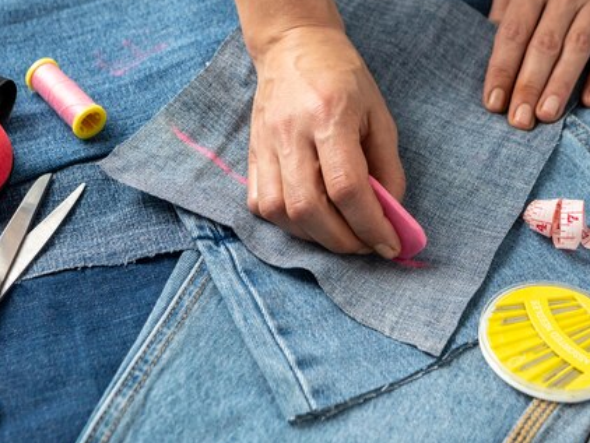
Q: Does the pink thread spool at [66, 98] measure wider than 0.28 in across? Write 1 for yes and 0 for no.
A: 1
Q: Guess how far the yellow plastic insert is from the lens. Give it in inches. Roughly is fine. Tell me briefly.
A: About 25 in.
Q: How much does the pink thread spool at [66, 98] measure along its longest side (inches)? Roughly is fine. Tell me briefly.
A: Roughly 2 in.
